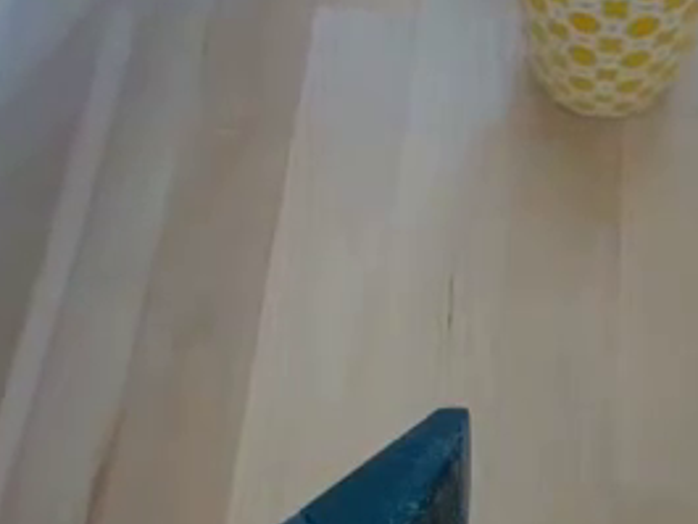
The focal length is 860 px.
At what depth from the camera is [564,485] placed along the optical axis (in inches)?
11.81

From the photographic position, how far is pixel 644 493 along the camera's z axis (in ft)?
0.961

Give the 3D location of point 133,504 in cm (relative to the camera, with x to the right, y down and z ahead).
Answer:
(-7.6, 8.9, 32.9)

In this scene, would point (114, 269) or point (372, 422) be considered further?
point (114, 269)

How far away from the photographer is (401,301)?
1.117 feet

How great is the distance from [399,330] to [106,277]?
12.1 cm

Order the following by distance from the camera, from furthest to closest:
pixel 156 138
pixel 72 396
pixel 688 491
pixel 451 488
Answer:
1. pixel 156 138
2. pixel 72 396
3. pixel 688 491
4. pixel 451 488

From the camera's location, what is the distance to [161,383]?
34.6 centimetres

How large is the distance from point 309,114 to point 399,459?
1.008 ft

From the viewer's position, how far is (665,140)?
0.346 m

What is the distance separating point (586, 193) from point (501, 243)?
4.2 centimetres

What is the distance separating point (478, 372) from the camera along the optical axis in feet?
1.060

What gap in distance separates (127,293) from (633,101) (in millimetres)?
220

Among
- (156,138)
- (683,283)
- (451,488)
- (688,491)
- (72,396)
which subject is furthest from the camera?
(156,138)

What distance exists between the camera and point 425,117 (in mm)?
372

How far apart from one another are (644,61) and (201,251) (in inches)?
7.56

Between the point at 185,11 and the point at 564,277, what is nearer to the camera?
the point at 564,277

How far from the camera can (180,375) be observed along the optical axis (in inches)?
13.62

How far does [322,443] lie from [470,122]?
14.8 centimetres

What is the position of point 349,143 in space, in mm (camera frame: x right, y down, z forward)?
(2, -50, 374)

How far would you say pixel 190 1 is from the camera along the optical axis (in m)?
0.419

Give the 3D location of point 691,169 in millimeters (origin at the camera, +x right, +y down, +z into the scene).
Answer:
(143, -39, 339)
